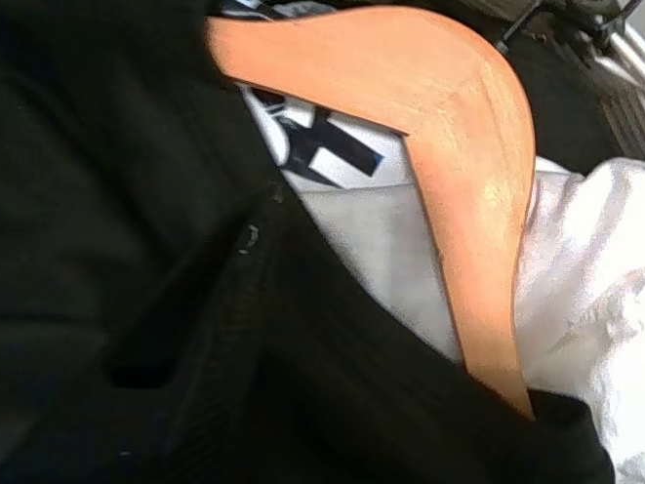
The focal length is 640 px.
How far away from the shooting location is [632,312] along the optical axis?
20.9cm

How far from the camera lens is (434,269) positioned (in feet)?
0.77

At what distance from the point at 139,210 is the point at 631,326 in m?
0.18

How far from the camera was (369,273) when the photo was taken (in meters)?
0.24

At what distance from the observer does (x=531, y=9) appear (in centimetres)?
20.4

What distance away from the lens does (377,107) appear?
0.23 metres

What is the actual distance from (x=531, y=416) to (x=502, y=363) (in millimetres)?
21

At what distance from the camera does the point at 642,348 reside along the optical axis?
207 mm

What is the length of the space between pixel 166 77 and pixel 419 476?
172 millimetres

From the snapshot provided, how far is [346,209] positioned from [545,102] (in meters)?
0.09

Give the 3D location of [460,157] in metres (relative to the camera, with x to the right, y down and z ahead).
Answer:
(0.049, -0.030, 0.222)

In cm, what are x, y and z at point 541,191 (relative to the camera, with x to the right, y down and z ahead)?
(8.0, -1.9, 22.4)

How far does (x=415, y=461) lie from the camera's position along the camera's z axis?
0.751 ft

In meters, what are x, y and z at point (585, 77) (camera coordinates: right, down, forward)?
(0.098, -0.062, 0.225)

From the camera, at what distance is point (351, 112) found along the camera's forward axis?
0.23 meters

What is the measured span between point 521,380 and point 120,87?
0.18 metres

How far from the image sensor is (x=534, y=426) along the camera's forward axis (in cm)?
21.8

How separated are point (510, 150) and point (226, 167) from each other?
0.10 meters
